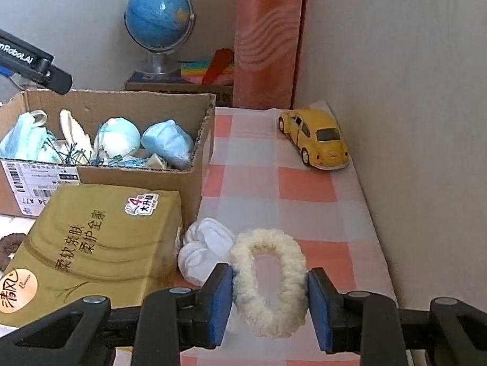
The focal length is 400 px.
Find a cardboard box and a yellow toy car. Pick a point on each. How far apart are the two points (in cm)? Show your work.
Cardboard box: pixel (8, 187), depth ≈ 28.7 cm
Yellow toy car: pixel (312, 129), depth ≈ 41.6 cm
Offset in the image plane ≈ 27.6 cm
Depth offset = 41.6 - 28.7 = 12.9 cm
Straight-line distance = √(offset in the image plane² + depth offset²) = √(27.6² + 12.9²) = 30.5 cm
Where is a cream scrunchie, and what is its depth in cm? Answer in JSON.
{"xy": [279, 321], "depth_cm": 13.1}
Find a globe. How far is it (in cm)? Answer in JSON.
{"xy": [158, 12], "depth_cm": 99.0}
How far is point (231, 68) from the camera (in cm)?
116.0
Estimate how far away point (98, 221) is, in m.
0.233
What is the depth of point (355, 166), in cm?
42.8
